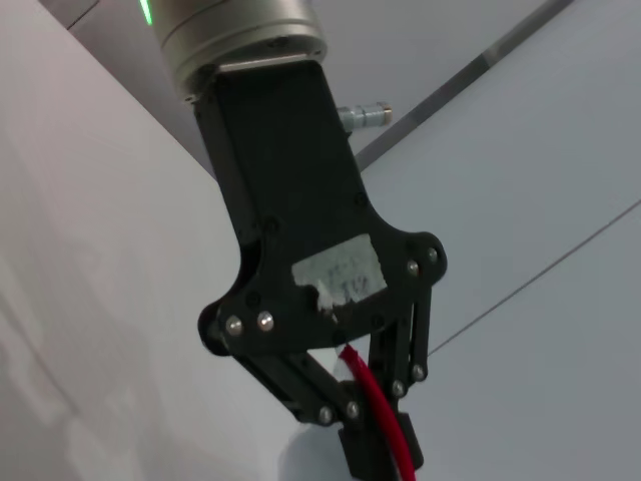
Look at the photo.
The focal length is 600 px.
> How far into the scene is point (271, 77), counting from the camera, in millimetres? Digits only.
230
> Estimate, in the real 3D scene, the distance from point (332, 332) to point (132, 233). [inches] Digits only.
12.4
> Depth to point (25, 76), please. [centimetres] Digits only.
52.1
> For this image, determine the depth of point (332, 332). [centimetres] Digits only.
21.9
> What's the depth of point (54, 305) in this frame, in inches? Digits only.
13.6
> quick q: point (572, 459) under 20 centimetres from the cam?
No.
